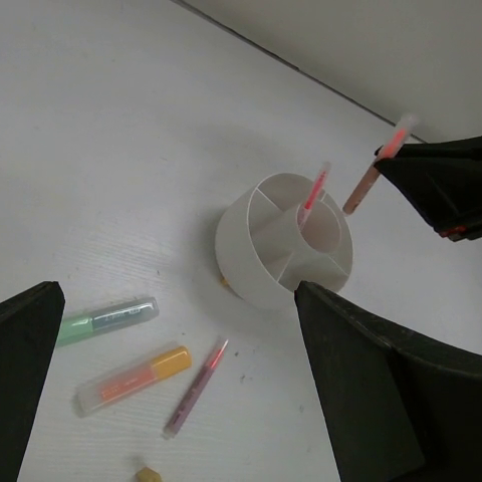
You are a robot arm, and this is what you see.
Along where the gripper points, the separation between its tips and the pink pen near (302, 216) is 20 centimeters.
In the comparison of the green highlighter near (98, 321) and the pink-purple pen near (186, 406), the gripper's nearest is the green highlighter.
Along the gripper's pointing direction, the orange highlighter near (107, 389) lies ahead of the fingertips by 5 centimeters.
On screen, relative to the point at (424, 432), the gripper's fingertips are higher.
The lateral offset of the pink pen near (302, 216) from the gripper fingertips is 12 centimeters right.
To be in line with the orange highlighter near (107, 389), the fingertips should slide 8 centimeters left.
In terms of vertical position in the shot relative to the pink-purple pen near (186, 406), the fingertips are further up.
